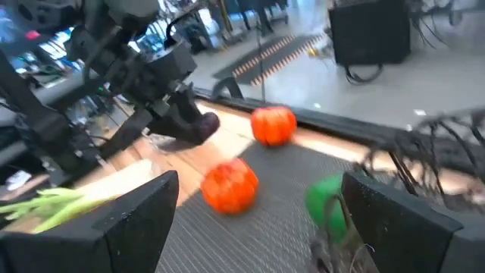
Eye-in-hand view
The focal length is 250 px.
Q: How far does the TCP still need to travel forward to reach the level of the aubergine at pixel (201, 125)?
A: The gripper's remaining advance to be level with the aubergine at pixel (201, 125) is 24.5 cm.
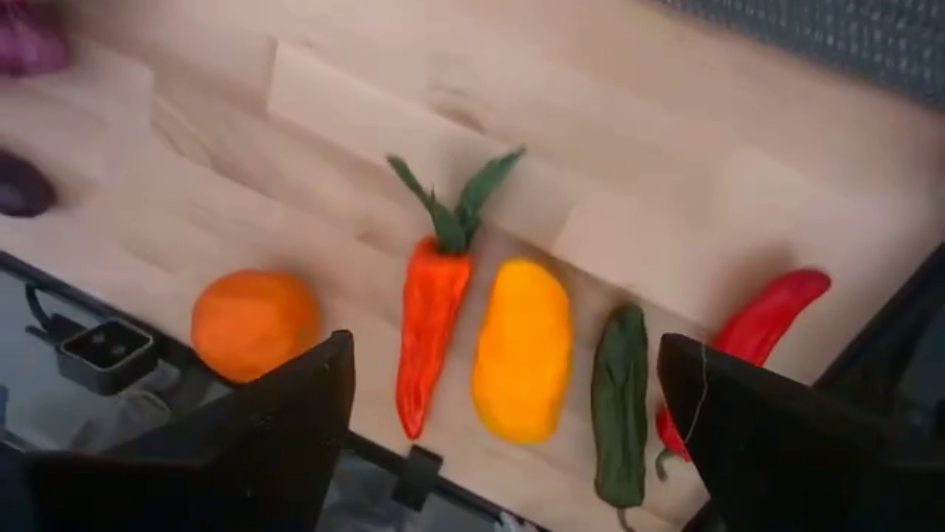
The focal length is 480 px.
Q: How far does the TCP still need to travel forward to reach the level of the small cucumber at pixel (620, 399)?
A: The gripper's remaining advance to be level with the small cucumber at pixel (620, 399) is 13.4 cm.
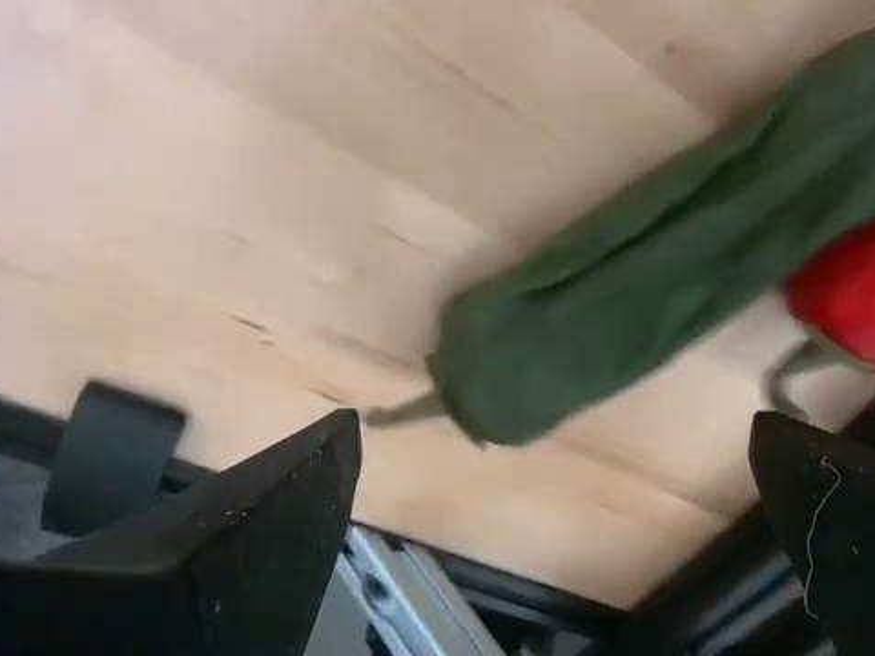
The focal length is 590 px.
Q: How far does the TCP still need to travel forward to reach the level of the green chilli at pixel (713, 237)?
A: The gripper's remaining advance to be level with the green chilli at pixel (713, 237) is 1.4 cm.
